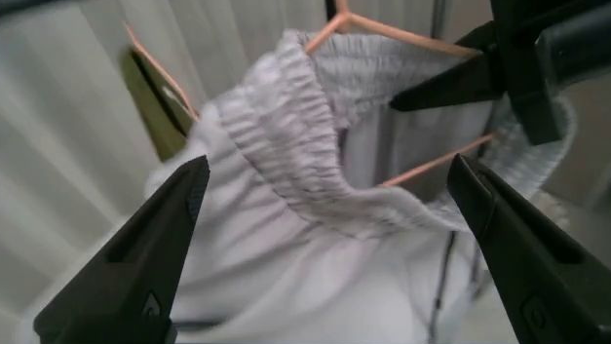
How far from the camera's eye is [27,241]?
0.99 m

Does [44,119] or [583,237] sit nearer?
[44,119]

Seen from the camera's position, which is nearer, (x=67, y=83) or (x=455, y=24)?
(x=67, y=83)

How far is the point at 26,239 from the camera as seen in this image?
3.228ft

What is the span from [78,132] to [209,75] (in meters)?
0.42

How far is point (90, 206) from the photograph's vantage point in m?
1.05

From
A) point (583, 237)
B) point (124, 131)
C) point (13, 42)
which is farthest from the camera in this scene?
point (583, 237)

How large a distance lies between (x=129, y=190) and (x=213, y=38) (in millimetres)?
593

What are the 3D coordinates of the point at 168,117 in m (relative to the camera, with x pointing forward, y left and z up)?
(0.458, 0.199, 0.079)

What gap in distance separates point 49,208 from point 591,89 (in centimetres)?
191.1

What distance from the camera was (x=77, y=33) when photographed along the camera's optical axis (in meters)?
0.78

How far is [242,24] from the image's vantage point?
1026 millimetres

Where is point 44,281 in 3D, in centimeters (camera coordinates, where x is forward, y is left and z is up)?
(108.9, 91.2, -38.2)

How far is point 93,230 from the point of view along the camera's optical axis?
1.10m

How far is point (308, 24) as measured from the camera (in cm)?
117.6

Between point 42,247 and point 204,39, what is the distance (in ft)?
2.83

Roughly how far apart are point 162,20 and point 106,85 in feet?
0.79

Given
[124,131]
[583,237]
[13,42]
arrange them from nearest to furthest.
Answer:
1. [13,42]
2. [124,131]
3. [583,237]

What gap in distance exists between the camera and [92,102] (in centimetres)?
88.8

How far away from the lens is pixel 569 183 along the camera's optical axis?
1.40m

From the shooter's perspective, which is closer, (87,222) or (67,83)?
(67,83)

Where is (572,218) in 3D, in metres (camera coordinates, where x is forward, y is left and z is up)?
(1.368, -1.153, -0.202)

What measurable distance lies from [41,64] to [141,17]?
27.0 centimetres
